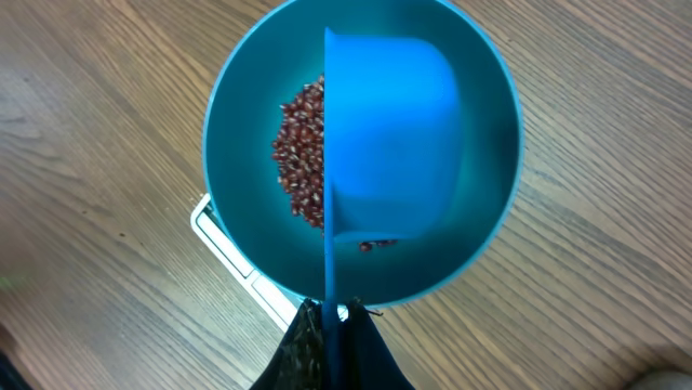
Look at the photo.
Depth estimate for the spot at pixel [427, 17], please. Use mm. ~181 mm
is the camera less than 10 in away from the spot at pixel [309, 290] Yes
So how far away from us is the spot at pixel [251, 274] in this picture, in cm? ~28.9 cm
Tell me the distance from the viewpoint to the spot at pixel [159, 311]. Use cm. ~32.9 cm
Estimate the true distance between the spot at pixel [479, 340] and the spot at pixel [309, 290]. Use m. ~0.154 m
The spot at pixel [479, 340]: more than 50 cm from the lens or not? No
